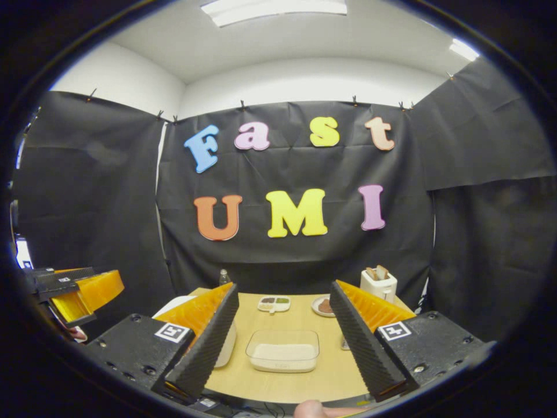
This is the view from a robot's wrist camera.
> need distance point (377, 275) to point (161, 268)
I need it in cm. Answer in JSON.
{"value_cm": 131.9}
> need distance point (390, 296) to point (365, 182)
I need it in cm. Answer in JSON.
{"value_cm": 80.1}
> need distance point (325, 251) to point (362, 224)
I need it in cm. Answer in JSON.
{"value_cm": 29.5}
